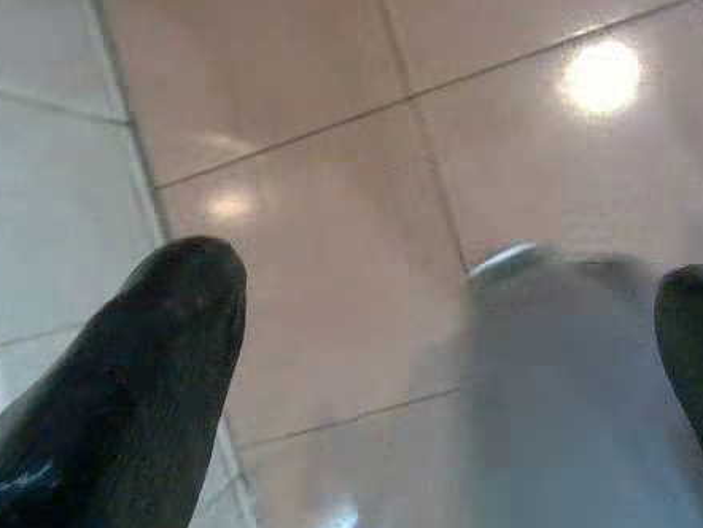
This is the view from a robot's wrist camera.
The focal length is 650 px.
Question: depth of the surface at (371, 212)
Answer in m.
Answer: Approximately 0.64 m.

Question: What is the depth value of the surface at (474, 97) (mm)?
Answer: 605 mm from the camera.

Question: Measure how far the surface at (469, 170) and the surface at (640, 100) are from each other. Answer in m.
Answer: I'd say 0.17 m.

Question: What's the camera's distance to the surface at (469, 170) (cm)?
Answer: Maybe 61 cm.

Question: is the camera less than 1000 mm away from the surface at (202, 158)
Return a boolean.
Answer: true

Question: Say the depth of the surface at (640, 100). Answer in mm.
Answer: About 568 mm.

